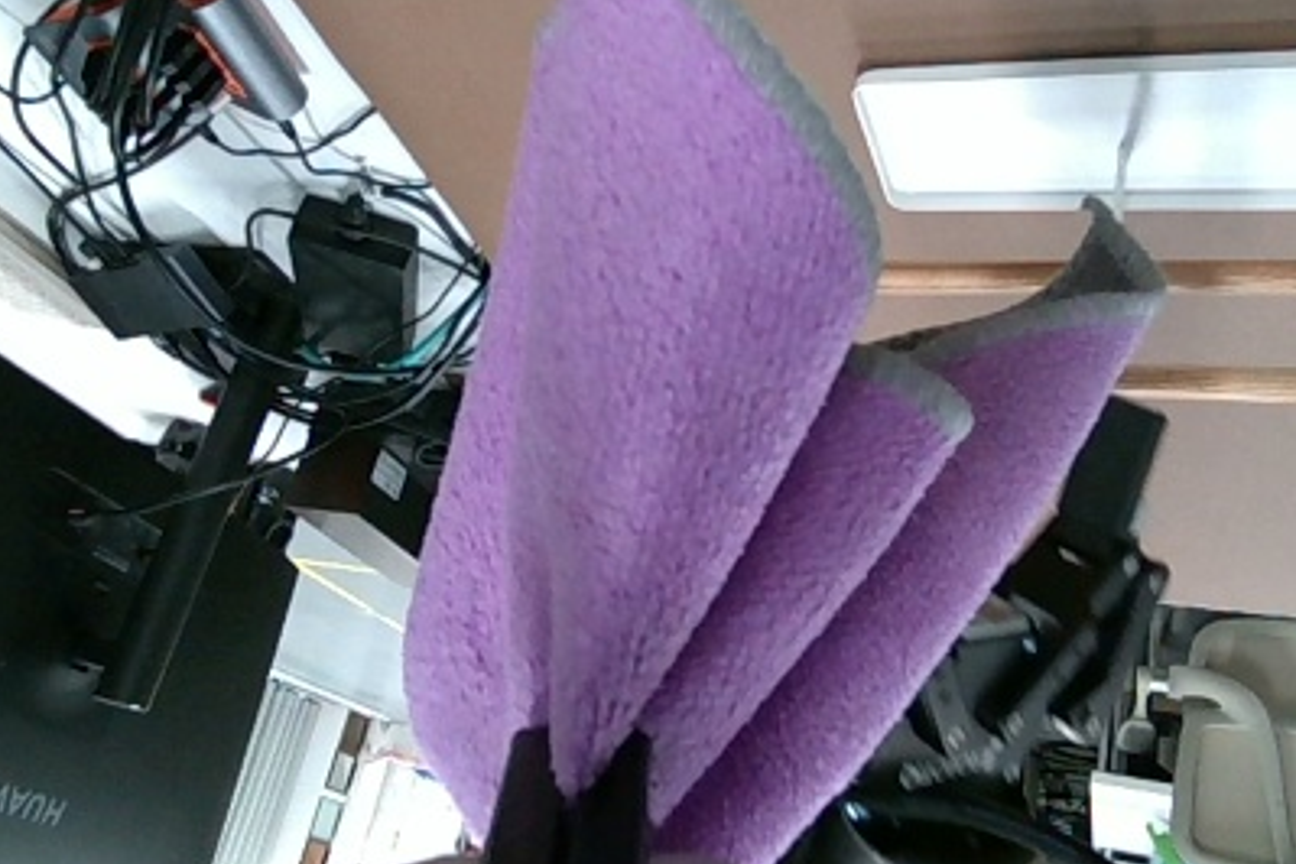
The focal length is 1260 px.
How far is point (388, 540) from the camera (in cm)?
115.2
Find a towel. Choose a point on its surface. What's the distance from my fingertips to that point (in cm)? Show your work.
Where the fingertips would meet: pixel (584, 790), depth ≈ 16.4 cm
Towel: pixel (719, 521), depth ≈ 15.0 cm
Ahead = object depth - fingertip depth = 15.0 - 16.4 = -1.4 cm
Right of the fingertips ≈ 1.7 cm
Down from the fingertips ≈ -3.7 cm
Distance = √(ahead² + right² + down²) = √((-1.4)² + 1.7² + (-3.7)²) = 4.3 cm
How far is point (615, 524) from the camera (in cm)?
15.0
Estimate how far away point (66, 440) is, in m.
0.948
